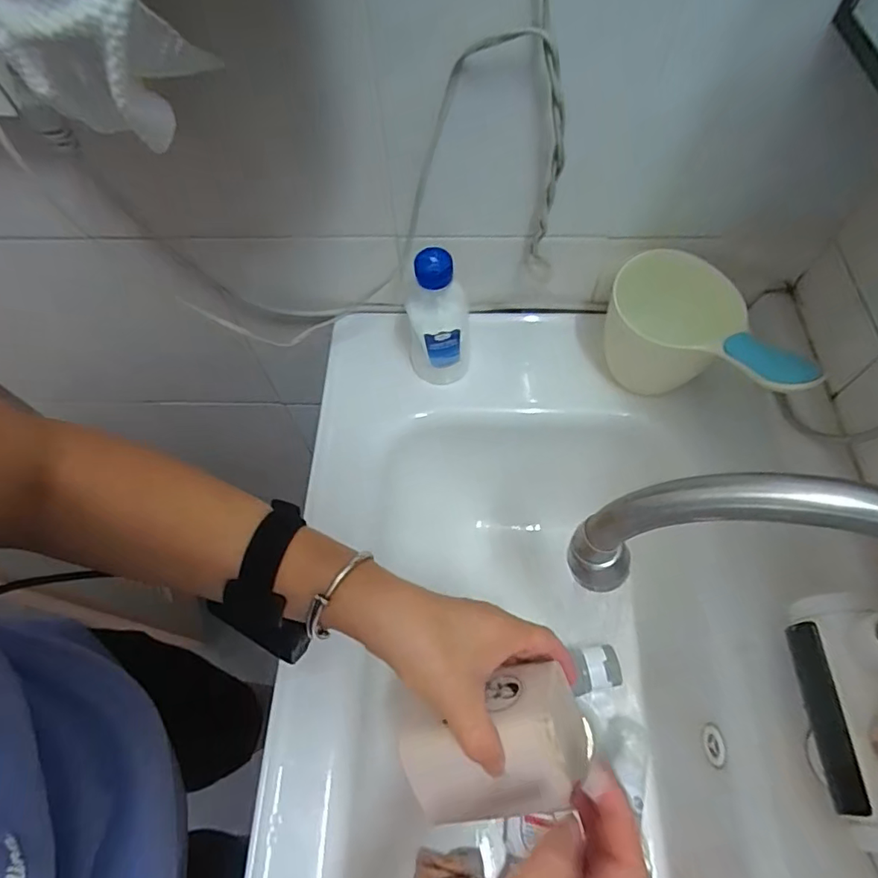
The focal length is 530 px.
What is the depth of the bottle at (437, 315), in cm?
48.1
